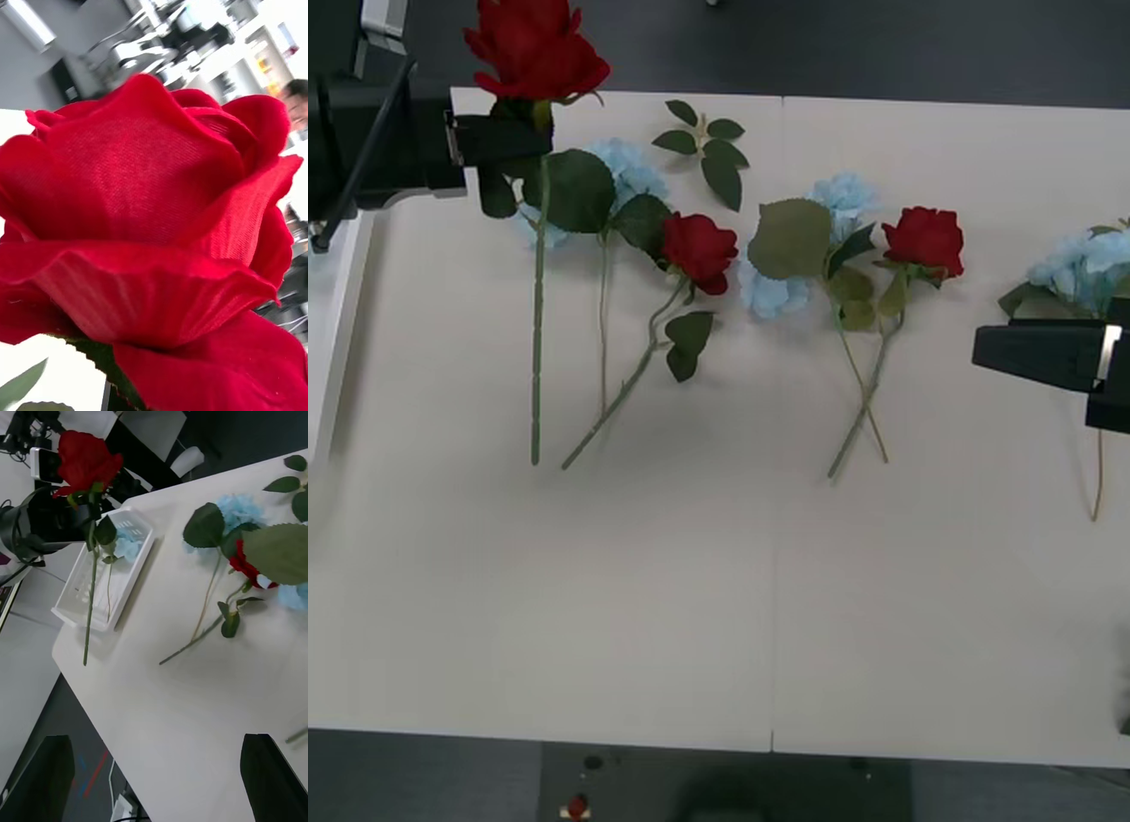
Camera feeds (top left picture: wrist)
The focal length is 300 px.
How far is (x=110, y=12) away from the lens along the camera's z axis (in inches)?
174.75

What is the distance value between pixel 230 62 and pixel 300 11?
258.7cm

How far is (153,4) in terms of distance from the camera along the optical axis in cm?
204.7

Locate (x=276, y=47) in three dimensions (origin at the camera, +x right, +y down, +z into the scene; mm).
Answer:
(1883, -2436, 4570)

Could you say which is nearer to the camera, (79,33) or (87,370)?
(87,370)

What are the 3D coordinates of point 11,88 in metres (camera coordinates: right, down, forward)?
(-0.872, -0.718, 1.787)

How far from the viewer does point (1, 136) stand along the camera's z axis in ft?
1.58

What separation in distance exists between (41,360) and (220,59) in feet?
9.91

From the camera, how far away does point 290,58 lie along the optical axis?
4503 millimetres

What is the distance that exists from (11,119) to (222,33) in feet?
6.23

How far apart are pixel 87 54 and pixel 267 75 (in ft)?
9.90

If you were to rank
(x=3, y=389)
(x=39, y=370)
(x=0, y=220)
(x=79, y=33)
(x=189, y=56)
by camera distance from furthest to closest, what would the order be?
(x=79, y=33)
(x=189, y=56)
(x=0, y=220)
(x=39, y=370)
(x=3, y=389)

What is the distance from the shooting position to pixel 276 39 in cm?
455.9

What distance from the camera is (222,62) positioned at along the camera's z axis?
9.294ft

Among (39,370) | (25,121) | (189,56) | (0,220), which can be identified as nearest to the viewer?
(39,370)

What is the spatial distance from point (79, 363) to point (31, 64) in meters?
2.20

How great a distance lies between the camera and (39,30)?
2.20 m

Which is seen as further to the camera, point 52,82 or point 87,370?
point 52,82

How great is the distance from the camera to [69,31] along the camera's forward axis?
2.89m

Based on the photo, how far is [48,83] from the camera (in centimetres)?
214.5

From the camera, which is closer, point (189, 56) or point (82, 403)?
point (82, 403)

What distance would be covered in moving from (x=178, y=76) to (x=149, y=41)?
0.993ft

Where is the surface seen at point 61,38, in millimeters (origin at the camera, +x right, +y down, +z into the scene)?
(-840, -1531, 2681)
